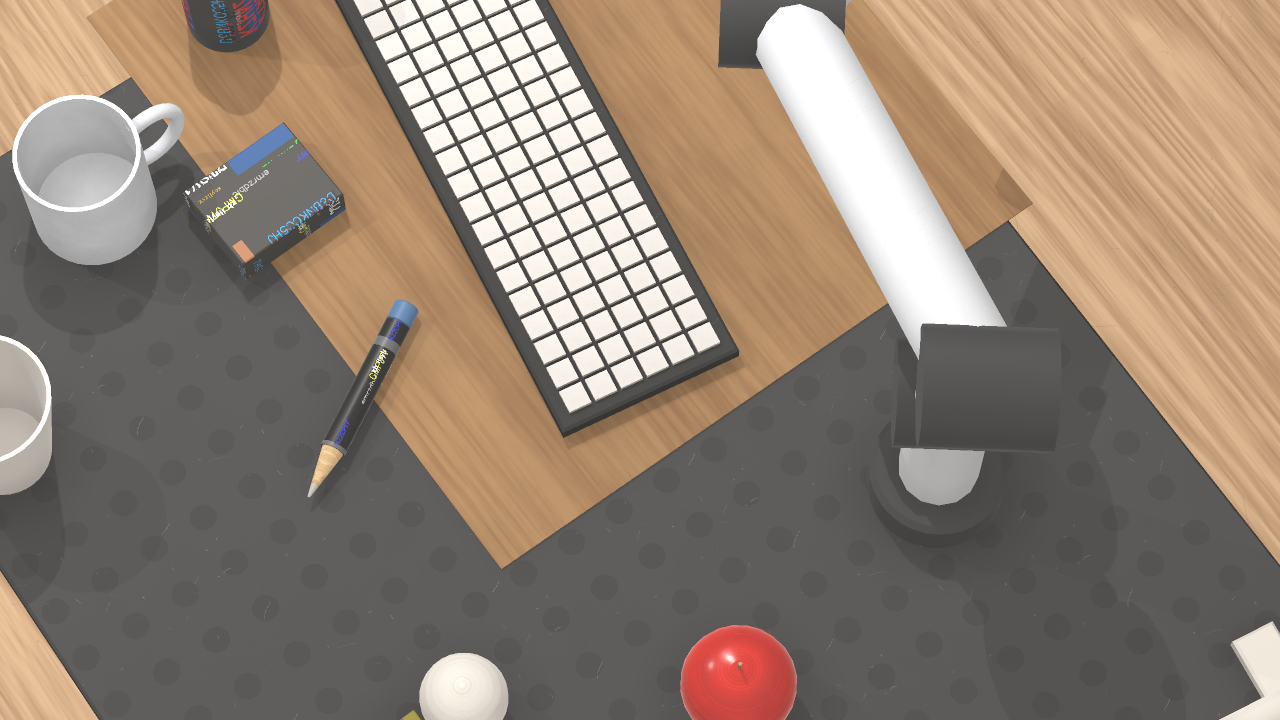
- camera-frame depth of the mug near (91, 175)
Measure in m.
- 2.58 m, roughly.
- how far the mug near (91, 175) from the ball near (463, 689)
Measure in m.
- 0.46 m or so.
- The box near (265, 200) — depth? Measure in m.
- Roughly 2.55 m.
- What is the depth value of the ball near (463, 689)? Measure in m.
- Maybe 2.40 m.
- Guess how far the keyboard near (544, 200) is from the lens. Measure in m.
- The camera is 2.56 m from the keyboard near (544, 200).
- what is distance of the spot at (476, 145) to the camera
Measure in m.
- Somewhere near 2.57 m.
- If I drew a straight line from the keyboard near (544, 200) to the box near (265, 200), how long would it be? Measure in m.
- Best guess: 0.19 m.
